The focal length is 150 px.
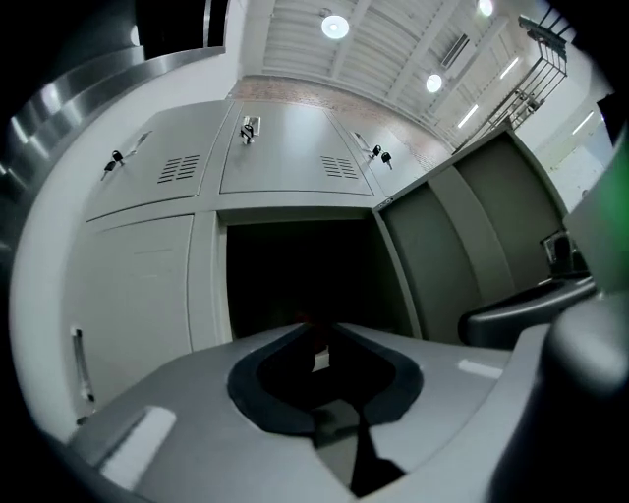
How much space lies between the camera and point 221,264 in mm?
161

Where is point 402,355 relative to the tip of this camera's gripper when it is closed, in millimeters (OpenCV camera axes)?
(26, -12, -64)

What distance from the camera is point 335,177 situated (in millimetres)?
252

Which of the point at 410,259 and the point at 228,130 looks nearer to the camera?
the point at 410,259

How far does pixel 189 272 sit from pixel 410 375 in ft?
0.639

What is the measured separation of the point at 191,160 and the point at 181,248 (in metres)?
0.166

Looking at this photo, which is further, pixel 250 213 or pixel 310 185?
pixel 310 185

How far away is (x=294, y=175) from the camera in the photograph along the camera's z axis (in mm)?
226

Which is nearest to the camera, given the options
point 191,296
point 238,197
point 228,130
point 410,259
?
point 191,296

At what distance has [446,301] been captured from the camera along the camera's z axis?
0.160m

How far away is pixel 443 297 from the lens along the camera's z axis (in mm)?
163

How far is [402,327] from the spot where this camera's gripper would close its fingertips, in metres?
0.169

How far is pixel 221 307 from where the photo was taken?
0.140 m

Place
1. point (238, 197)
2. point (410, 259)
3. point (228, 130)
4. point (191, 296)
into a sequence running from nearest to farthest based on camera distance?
point (191, 296), point (238, 197), point (410, 259), point (228, 130)

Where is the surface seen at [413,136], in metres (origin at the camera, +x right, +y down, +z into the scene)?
(1.826, -2.150, 2.083)

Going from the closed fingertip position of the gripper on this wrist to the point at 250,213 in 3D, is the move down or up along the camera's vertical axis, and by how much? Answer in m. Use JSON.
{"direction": "up", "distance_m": 0.102}

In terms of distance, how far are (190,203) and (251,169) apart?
105mm

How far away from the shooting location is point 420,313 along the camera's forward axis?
0.187 m

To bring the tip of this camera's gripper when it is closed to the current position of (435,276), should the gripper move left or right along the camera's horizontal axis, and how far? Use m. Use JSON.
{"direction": "right", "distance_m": 0.161}

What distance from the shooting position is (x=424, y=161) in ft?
5.251

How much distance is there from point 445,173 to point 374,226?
0.448ft

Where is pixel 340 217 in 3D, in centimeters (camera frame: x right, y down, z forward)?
(4.0, -5.4, 24.0)

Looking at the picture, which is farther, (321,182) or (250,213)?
(321,182)

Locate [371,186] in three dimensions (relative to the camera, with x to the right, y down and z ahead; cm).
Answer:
(10.9, -12.7, 27.2)

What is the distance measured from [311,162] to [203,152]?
196 millimetres

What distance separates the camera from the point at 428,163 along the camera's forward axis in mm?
1655

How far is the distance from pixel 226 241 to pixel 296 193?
0.120 meters
